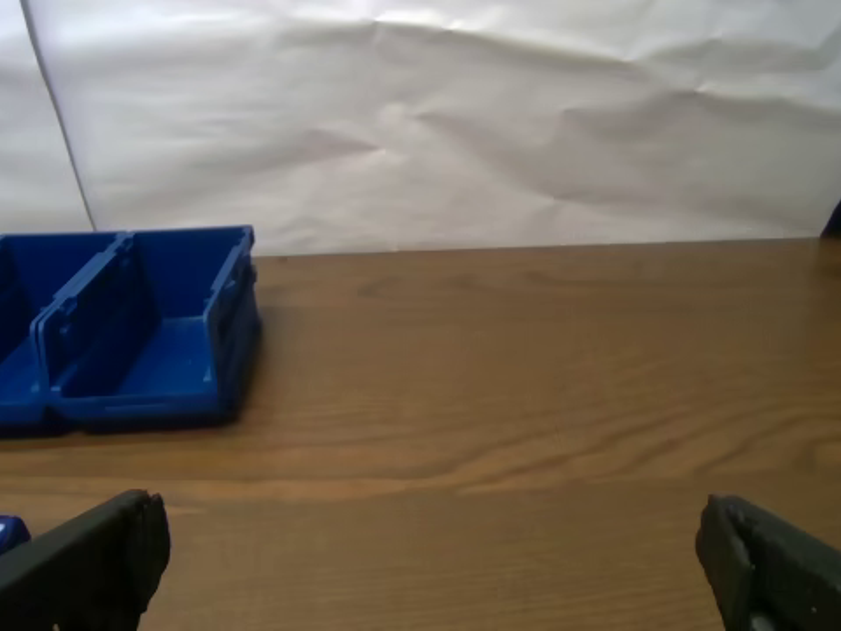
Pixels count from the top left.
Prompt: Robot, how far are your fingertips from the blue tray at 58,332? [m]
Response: 0.330 meters

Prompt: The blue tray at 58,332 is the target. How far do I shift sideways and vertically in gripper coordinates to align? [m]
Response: 0.230 meters to the left; 0.093 meters down

